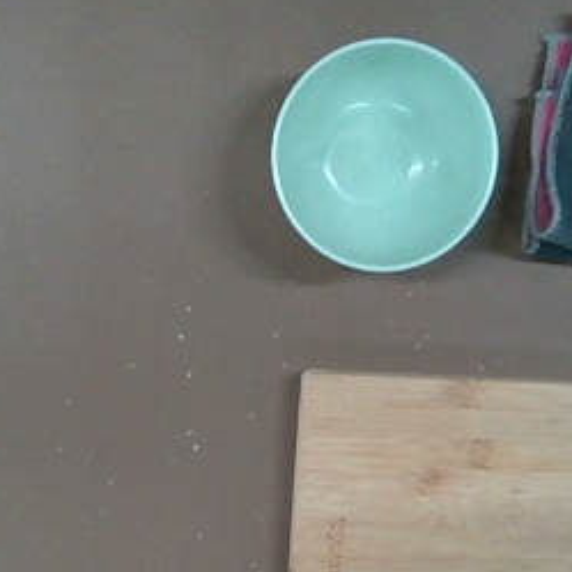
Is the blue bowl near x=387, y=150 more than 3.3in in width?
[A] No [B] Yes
[B]
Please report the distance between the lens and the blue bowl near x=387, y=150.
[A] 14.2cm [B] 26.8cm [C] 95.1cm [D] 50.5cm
[D]
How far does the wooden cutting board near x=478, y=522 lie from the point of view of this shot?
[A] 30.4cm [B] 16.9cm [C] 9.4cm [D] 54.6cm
[D]
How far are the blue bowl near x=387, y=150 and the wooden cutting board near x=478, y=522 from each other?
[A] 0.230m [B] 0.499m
[A]
